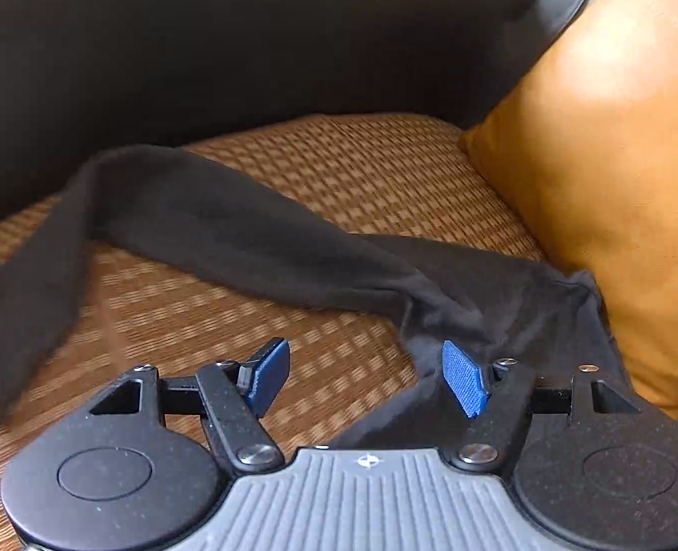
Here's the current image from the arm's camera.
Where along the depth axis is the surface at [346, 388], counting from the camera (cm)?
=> 23.9 cm
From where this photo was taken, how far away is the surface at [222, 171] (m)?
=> 0.264 m
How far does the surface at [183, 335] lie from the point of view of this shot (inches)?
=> 9.2 in
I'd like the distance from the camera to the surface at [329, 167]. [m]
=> 0.343 m
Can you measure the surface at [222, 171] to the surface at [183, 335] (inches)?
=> 4.7 in
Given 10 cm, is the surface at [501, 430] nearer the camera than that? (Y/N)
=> Y
